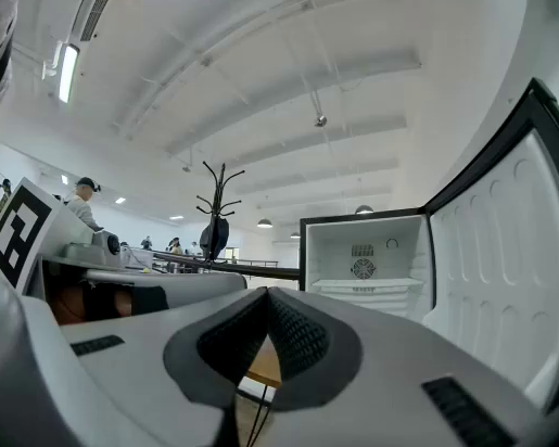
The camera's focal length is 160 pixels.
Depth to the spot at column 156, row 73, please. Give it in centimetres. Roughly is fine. 164 cm
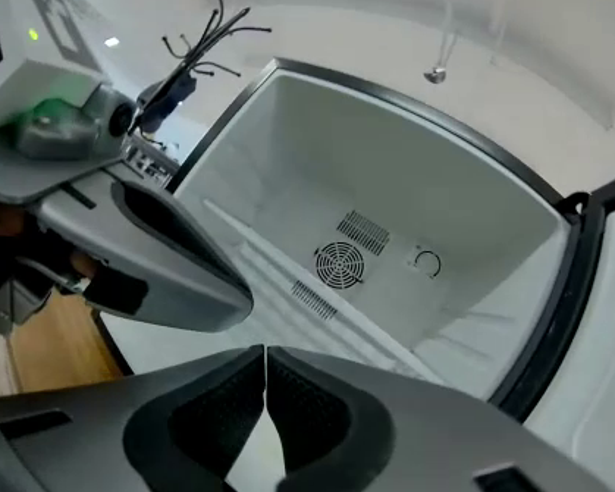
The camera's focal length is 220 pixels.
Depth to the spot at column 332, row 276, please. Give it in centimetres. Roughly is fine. 39 cm
